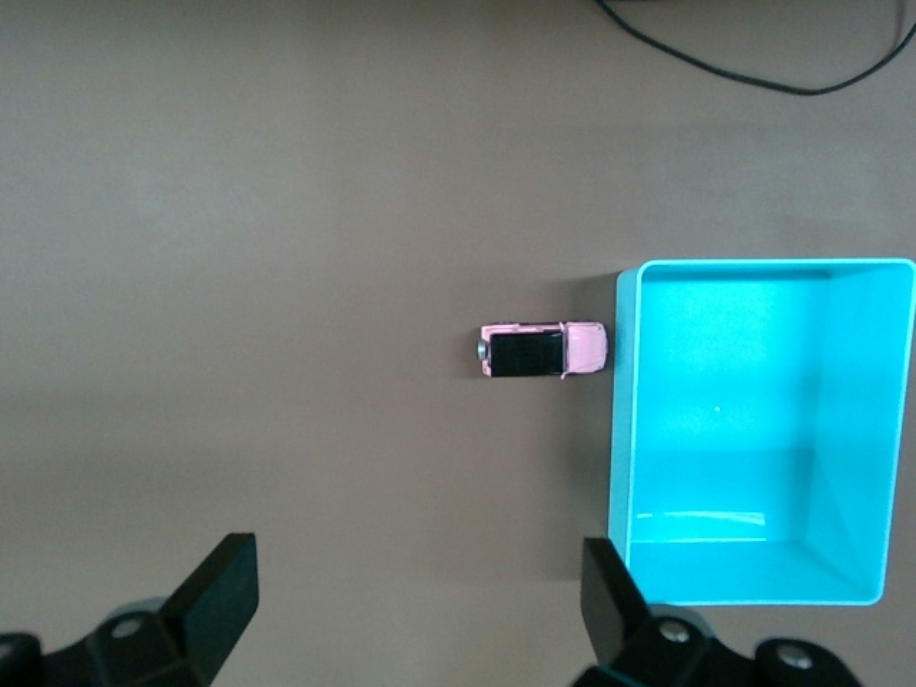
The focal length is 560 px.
Prompt: Which way — left or right — should the gripper slide to line up with the bin at 624,430?
Response: right

Prompt: What direction should the gripper shift laterally to get farther from the jeep at 541,351?
Response: left

